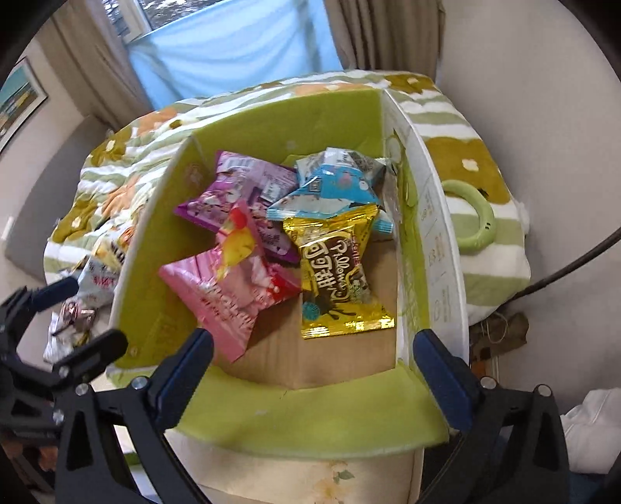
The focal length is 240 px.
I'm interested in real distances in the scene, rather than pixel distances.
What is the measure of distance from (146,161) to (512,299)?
53.86 inches

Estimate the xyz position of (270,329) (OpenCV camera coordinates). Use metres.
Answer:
(-0.041, 0.068, 0.235)

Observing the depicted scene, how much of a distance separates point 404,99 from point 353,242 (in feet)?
2.54

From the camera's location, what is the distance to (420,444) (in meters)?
0.07

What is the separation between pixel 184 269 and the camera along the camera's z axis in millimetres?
186

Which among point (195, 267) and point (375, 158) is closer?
point (195, 267)

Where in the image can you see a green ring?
(474, 217)

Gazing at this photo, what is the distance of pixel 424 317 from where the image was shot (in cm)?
14.2

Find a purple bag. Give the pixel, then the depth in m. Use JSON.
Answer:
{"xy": [233, 190], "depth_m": 0.212}

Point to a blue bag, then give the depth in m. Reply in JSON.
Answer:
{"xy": [333, 190], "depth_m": 0.207}

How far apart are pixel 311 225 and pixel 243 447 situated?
0.18 m

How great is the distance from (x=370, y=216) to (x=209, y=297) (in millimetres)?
159

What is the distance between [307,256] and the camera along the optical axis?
8.31 inches

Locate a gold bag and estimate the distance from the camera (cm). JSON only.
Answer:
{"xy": [338, 279], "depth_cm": 21.3}

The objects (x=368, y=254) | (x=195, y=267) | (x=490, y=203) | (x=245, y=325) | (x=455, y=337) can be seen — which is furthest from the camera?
(x=490, y=203)

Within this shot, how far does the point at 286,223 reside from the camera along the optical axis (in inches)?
8.66

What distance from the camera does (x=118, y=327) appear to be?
0.15m

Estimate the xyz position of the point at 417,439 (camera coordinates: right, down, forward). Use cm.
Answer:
(4.7, 7.8, 7.6)

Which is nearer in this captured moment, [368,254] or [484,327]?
[368,254]

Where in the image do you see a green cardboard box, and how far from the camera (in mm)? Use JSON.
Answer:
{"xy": [151, 271], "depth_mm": 192}

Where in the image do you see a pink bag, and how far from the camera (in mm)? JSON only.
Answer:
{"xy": [233, 294], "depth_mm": 202}

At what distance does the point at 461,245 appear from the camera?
0.41 metres

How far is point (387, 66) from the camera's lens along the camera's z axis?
2.808ft
